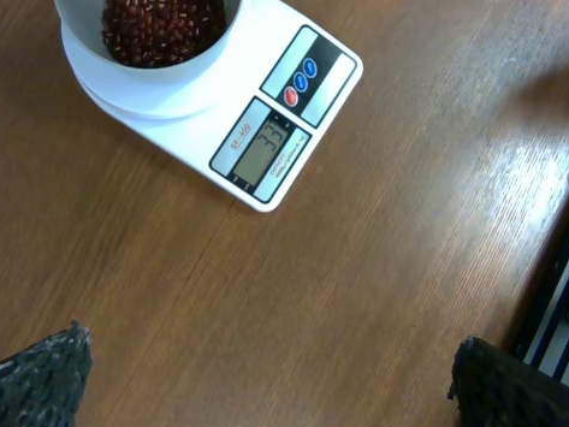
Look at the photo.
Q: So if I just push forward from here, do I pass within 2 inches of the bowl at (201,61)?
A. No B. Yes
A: A. No
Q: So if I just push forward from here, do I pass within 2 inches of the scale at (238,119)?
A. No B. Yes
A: B. Yes
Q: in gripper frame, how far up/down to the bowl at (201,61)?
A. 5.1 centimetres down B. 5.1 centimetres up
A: B. 5.1 centimetres up
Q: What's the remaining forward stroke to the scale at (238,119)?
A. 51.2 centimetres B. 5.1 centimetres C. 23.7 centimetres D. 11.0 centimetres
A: C. 23.7 centimetres
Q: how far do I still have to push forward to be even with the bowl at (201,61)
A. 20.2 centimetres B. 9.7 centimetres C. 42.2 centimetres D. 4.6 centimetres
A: A. 20.2 centimetres
